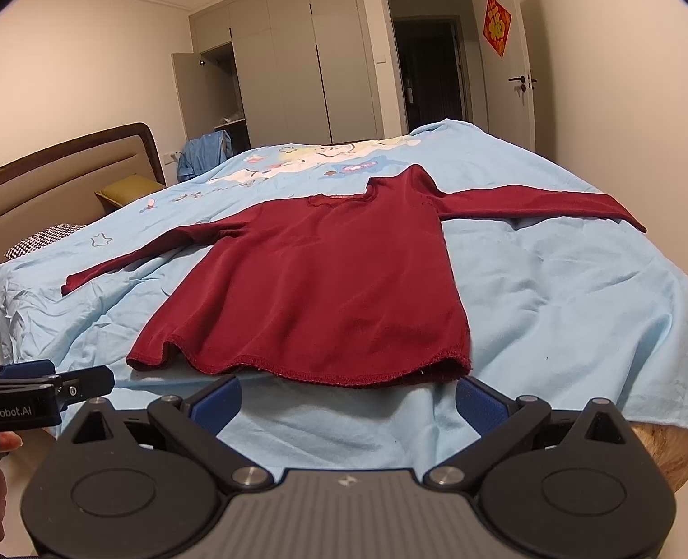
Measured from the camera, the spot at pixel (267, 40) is 2537mm away.
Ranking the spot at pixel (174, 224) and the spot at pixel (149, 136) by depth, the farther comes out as the spot at pixel (149, 136).
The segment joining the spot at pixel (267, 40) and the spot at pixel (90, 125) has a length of 1790mm.
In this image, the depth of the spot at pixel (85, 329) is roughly 373mm.
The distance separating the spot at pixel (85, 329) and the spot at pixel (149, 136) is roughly 2352mm.
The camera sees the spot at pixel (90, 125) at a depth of 1703mm.
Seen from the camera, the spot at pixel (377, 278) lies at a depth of 342mm.
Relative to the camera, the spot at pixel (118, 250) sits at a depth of 712mm.
